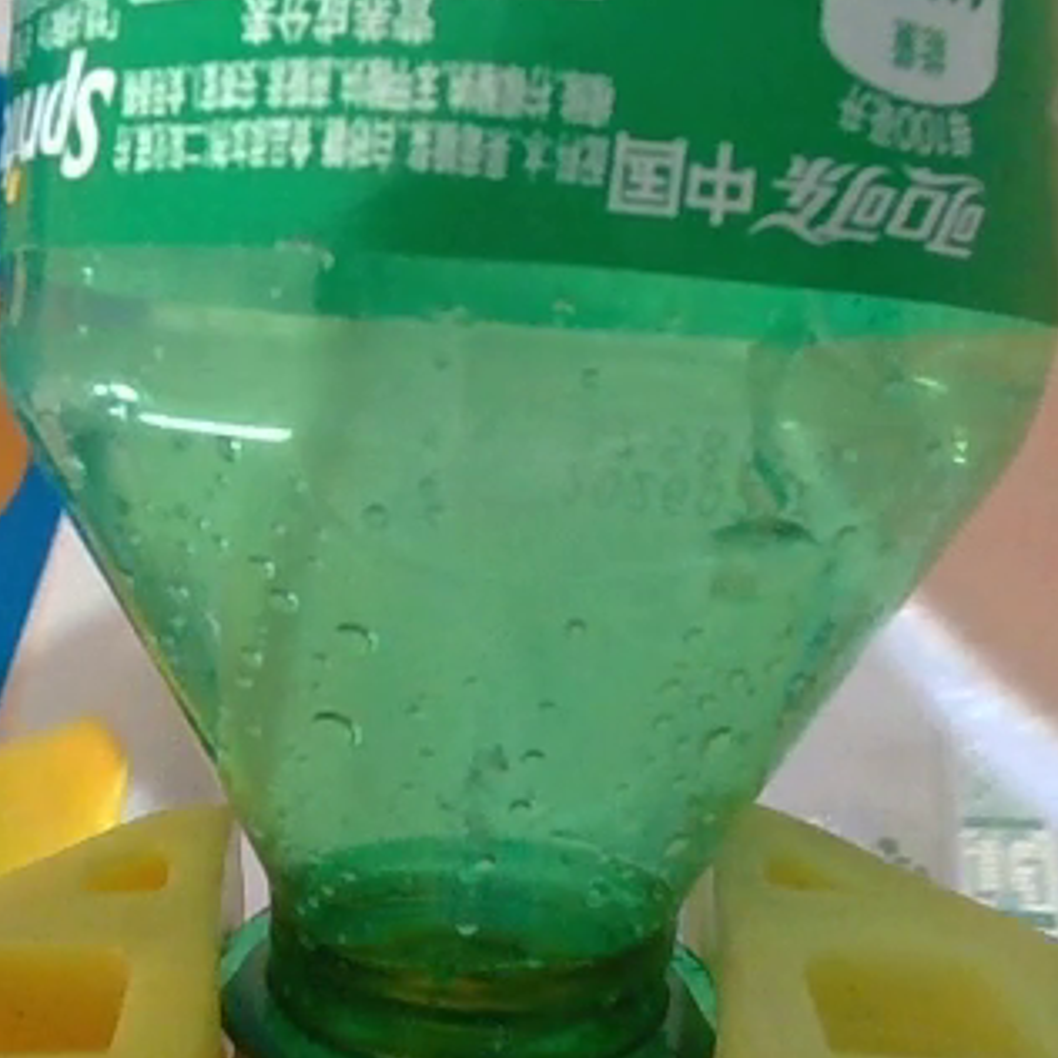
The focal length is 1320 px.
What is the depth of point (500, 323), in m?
0.061
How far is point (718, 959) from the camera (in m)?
0.071
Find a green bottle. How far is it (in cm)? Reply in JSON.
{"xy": [523, 443], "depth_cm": 6.2}
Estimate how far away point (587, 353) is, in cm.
6.2
